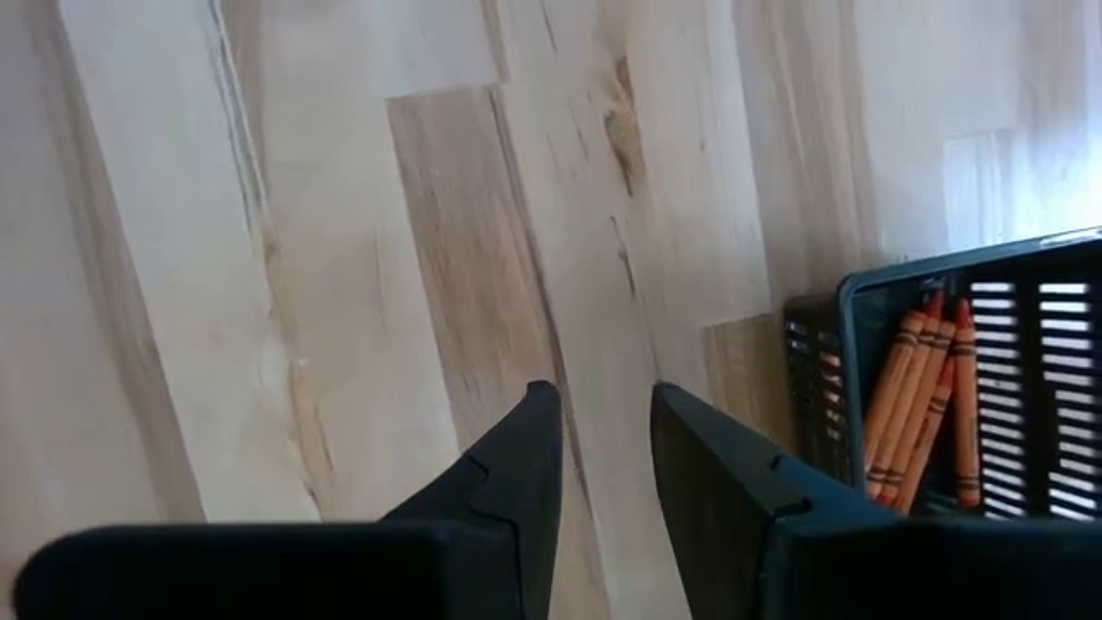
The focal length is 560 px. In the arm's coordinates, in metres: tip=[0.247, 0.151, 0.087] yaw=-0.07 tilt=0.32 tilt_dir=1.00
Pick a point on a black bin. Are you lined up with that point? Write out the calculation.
Black bin: at (982, 372)
Spot straight below the gripper: (549, 338)
Error right in the picture: about 0.187 m
Error up in the picture: about -0.018 m
Picture right, in the arm's axes = (cos(yaw), sin(yaw)) = (cos(-0.07), sin(-0.07)) = (0.998, -0.070)
Picture up, in the arm's axes = (-sin(yaw), cos(yaw)) = (0.070, 0.998)
Move = error right * picture right + error up * picture up = 0.187 * (0.998, -0.070) + (-0.018) * (0.070, 0.998) = (0.185, -0.031) m
Target = tip + move = (0.247, 0.151) + (0.185, -0.031) = (0.432, 0.120) m
Distance to move = sqrt(0.185^2 + (-0.031)^2) = 0.188 m
Lined up (within 0.02 m)? 0.188 >= 0.02, so no
